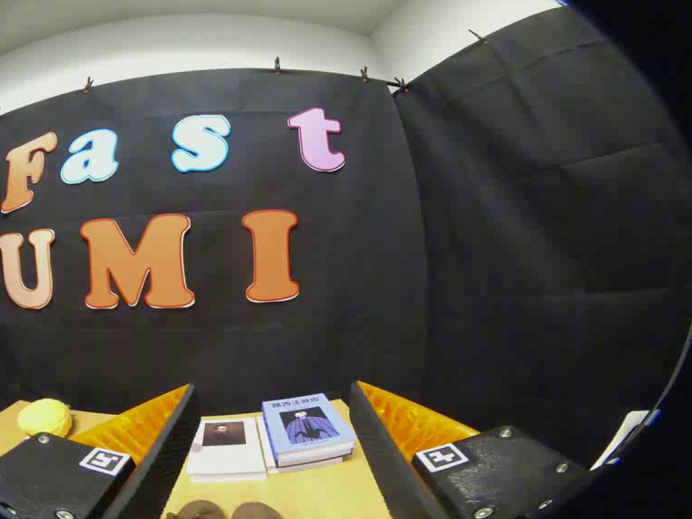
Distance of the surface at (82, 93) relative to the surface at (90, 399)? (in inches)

51.4

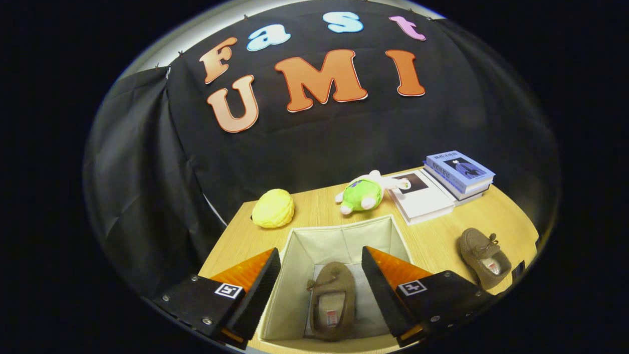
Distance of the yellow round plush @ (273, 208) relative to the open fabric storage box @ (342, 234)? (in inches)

12.0

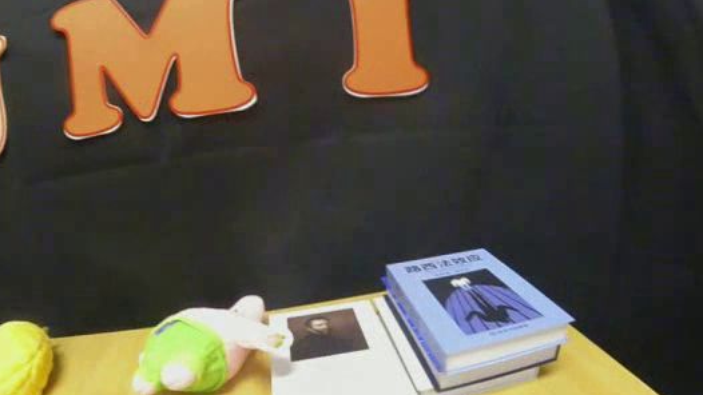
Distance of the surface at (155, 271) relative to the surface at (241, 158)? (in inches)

11.5

